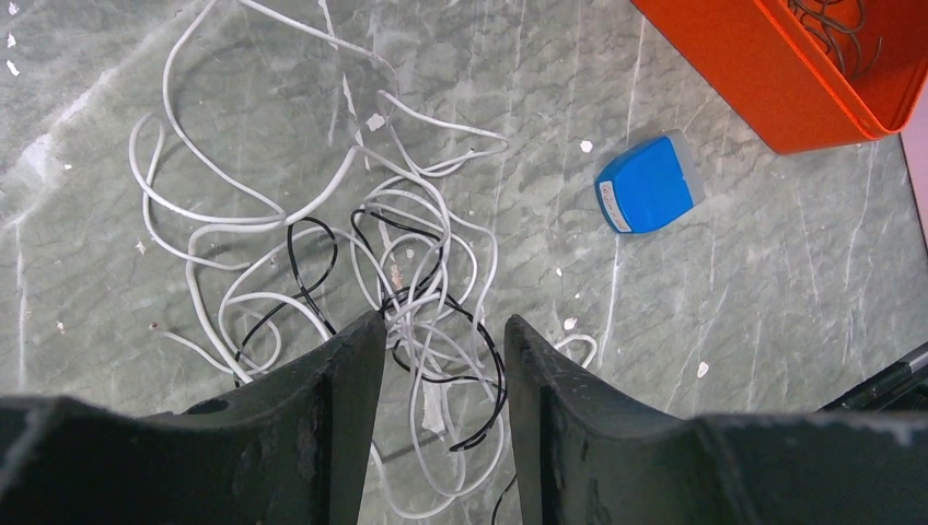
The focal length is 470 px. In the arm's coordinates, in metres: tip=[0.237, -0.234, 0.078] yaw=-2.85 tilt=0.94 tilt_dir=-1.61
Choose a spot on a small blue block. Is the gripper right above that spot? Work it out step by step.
Small blue block: at (649, 183)
Going straight down, the gripper lands at: (386, 300)
Offset right in the image ~ 0.131 m
Offset up in the image ~ 0.059 m
Image right, in the arm's axes = (cos(yaw), sin(yaw)) = (cos(-2.85), sin(-2.85)) = (-0.958, -0.287)
Image up, in the arm's axes = (-sin(yaw), cos(yaw)) = (0.287, -0.958)
Move = offset right * image right + offset up * image up = 0.131 * (-0.958, -0.287) + 0.059 * (0.287, -0.958) = (-0.109, -0.094) m
Goal = tip + move = (0.237, -0.234) + (-0.109, -0.094) = (0.128, -0.328) m
Length of the move = sqrt((-0.109)**2 + (-0.094)**2) = 0.144 m
Lined up (within 0.02 m)? 0.144 >= 0.02, so no
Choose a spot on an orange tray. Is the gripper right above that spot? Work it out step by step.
Orange tray: at (810, 109)
Going straight down, the gripper lands at: (386, 300)
Offset right in the image ~ 0.229 m
Offset up in the image ~ 0.103 m
Image right, in the arm's axes = (cos(yaw), sin(yaw)) = (cos(-2.85), sin(-2.85)) = (-0.958, -0.287)
Image up, in the arm's axes = (-sin(yaw), cos(yaw)) = (0.287, -0.958)
Move = offset right * image right + offset up * image up = 0.229 * (-0.958, -0.287) + 0.103 * (0.287, -0.958) = (-0.190, -0.164) m
Goal = tip + move = (0.237, -0.234) + (-0.190, -0.164) = (0.047, -0.398) m
Length of the move = sqrt((-0.190)**2 + (-0.164)**2) = 0.251 m
Lined up (within 0.02 m)? 0.251 >= 0.02, so no
